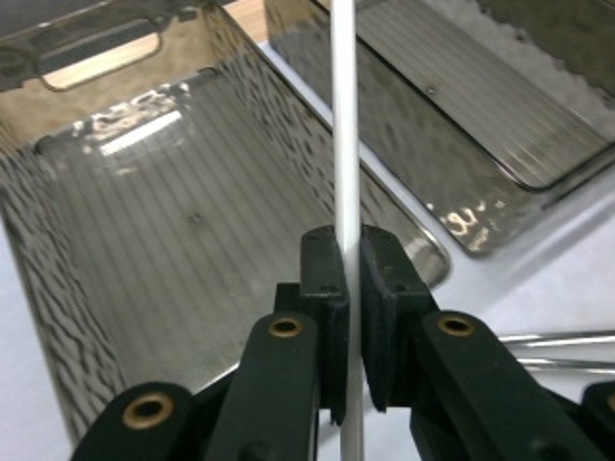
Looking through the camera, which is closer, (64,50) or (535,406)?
(535,406)

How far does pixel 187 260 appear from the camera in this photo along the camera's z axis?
0.256 m

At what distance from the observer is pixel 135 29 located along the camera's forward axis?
0.296m

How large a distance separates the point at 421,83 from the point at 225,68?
0.153 meters

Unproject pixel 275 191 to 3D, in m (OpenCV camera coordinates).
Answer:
(-0.021, -0.026, 0.281)

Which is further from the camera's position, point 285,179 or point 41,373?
point 285,179

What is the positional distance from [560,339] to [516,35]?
0.760 ft

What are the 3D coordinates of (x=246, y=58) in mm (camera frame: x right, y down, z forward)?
(-38, -108, 261)

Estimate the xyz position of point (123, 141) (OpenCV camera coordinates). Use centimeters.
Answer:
(-13.4, -6.5, 30.4)

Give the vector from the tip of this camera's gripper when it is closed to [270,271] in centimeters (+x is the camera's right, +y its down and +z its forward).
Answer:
(-3.3, 1.7, 13.8)

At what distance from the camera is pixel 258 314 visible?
23.8 centimetres

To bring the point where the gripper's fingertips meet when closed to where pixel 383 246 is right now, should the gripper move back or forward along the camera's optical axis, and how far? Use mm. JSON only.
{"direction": "back", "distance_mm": 21}

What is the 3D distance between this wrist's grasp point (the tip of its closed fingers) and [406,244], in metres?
0.087

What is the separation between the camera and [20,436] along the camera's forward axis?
21.0cm

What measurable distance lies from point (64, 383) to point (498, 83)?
34.4 centimetres

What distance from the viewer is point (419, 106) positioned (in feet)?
0.739

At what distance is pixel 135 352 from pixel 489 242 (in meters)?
0.206

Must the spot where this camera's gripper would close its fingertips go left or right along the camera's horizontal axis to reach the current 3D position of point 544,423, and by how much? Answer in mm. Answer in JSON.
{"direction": "right", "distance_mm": 18}

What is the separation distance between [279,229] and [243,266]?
0.109 ft

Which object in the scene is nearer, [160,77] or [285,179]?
[285,179]

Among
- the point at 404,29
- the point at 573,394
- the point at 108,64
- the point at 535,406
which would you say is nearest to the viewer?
the point at 535,406

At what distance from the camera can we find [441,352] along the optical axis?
0.063m

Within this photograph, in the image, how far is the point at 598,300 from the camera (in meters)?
0.240

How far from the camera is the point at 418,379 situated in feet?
0.243

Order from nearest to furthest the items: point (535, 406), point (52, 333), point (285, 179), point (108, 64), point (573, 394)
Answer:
point (535, 406) → point (52, 333) → point (573, 394) → point (285, 179) → point (108, 64)

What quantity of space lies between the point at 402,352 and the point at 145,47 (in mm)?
312

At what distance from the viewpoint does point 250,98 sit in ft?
0.976
